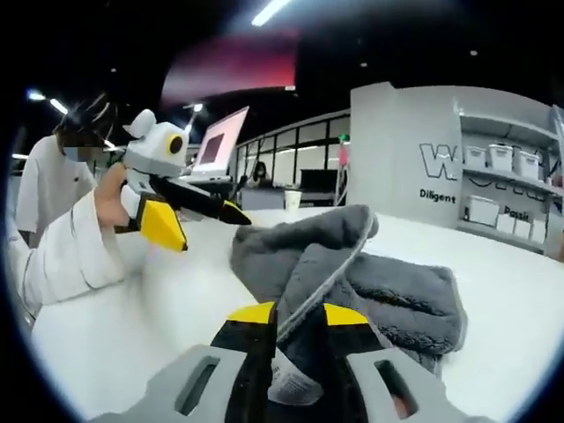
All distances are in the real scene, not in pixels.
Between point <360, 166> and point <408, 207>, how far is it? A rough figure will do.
Estimated: 96 cm.
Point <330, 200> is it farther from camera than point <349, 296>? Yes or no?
yes
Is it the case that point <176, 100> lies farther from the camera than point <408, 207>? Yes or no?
no
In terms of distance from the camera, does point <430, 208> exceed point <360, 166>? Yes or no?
no
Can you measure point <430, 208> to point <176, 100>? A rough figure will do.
Best guess: 276 cm.
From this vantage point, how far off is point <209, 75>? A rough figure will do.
Estimated at 51 cm.
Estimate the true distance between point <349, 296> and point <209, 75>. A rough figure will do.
Estimated: 82 cm.
